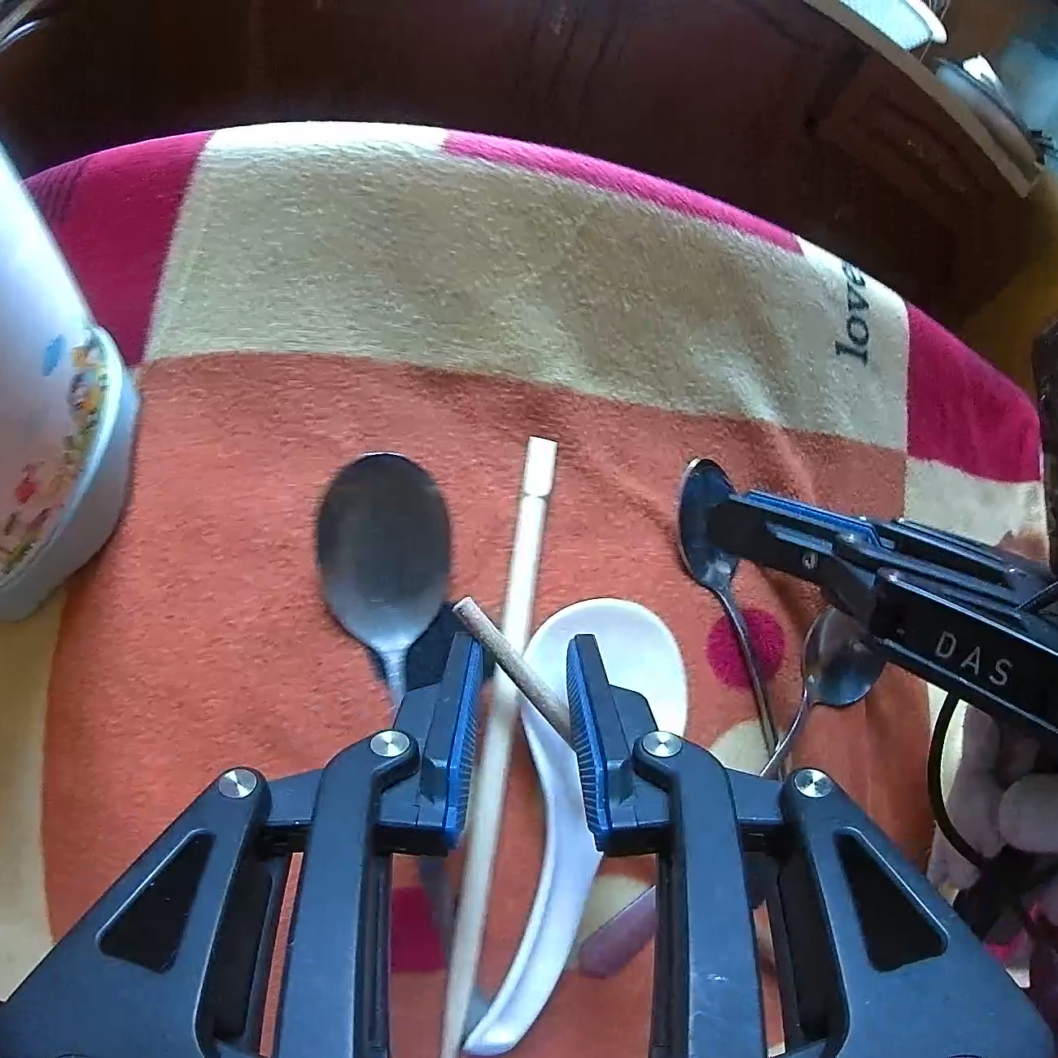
In real life, the spoon at <380, 526> is about 2 inches long.
The distance between the lens and the spoon at <380, 526> is 5 inches.
